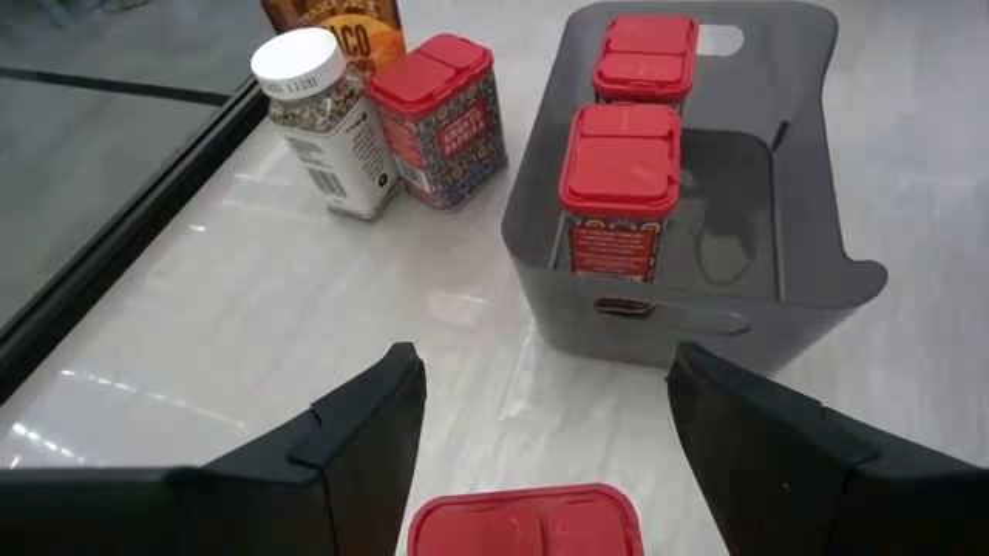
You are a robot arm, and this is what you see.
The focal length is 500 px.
If this image were projected onto a see-through screen, is the jar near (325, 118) on the right or left for viewers behind the screen?

Right

What sign is the white lid's horizontal offset from centre if leftward counts as positive, positive or negative?

Positive

